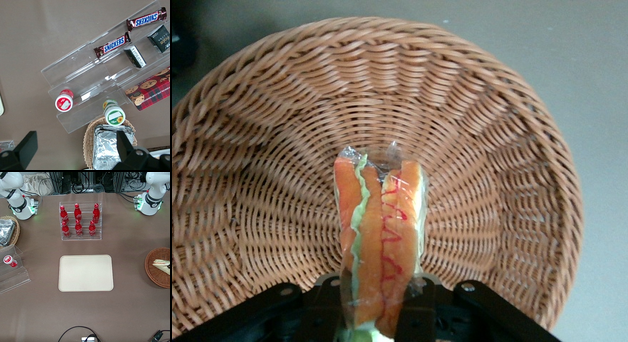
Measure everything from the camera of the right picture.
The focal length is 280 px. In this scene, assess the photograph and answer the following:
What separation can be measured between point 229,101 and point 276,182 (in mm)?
67

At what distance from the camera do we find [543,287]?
0.21 metres

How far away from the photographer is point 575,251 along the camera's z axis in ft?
0.64

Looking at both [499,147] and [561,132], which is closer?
[499,147]

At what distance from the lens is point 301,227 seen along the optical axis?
0.703ft

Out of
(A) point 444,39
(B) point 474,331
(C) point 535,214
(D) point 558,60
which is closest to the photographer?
(B) point 474,331

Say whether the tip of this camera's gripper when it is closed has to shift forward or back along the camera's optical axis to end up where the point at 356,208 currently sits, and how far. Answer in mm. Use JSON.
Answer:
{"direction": "back", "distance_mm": 31}

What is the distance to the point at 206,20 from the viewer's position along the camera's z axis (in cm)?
19.8

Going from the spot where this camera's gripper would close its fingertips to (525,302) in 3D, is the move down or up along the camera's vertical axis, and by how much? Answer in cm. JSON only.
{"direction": "down", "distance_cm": 4.7}

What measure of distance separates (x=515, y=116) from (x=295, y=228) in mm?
180

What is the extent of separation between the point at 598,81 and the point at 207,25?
31.5 cm

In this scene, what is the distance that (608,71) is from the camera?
0.24 metres

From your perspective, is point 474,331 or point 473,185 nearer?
point 474,331

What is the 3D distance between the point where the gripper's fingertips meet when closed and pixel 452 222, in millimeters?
81

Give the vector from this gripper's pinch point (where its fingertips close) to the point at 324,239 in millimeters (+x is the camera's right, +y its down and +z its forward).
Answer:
(-49, -2, 54)

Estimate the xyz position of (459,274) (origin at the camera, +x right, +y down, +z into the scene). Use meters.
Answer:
(0.049, 0.085, 0.234)

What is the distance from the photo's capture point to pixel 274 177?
0.678 ft

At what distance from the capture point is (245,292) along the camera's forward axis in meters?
0.22

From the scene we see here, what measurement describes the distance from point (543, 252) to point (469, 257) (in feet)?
0.19

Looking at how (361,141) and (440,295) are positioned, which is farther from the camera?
(361,141)

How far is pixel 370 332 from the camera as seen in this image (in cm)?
10.0

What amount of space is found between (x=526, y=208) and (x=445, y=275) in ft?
0.28

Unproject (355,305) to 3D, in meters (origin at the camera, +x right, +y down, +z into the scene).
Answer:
(-0.017, 0.049, 0.103)

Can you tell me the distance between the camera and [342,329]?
9.2 centimetres

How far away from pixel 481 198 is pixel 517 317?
13.5 centimetres

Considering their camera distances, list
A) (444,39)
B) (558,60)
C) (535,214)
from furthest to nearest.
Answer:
(558,60)
(535,214)
(444,39)

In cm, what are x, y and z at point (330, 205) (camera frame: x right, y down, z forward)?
(-5.6, 2.4, 21.4)
